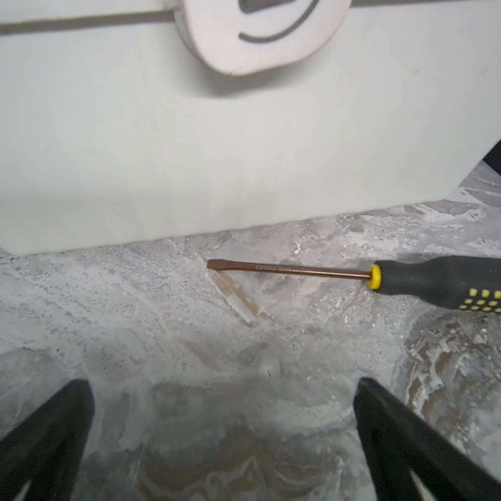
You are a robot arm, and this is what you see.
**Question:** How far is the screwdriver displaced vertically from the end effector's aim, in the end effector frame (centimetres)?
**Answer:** 0.4 up

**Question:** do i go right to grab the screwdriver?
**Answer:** Yes

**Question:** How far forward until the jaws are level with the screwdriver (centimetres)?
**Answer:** 5.9

